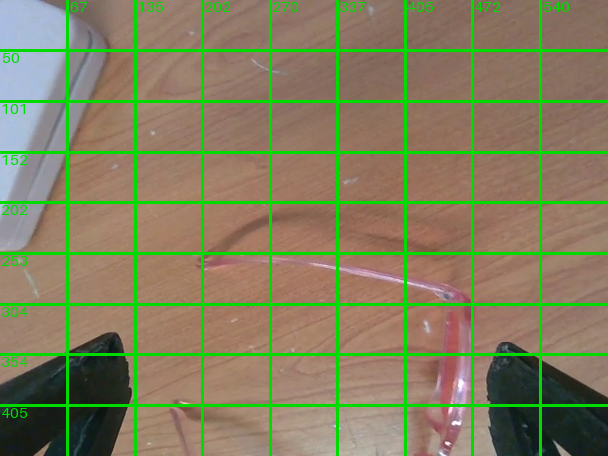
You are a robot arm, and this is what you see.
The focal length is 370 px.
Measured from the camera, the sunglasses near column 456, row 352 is 19.2 cm away.
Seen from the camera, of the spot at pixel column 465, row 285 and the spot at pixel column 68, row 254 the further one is the spot at pixel column 68, row 254.
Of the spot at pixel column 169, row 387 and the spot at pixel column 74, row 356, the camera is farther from the spot at pixel column 169, row 387.
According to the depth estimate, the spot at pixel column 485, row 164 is 19.2 cm from the camera.
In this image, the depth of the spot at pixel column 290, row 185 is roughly 21.7 cm.
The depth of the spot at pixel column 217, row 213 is 22.8 cm.
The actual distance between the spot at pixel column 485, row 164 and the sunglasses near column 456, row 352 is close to 9.9 cm.
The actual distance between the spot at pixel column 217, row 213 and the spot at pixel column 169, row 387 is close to 11.3 cm.
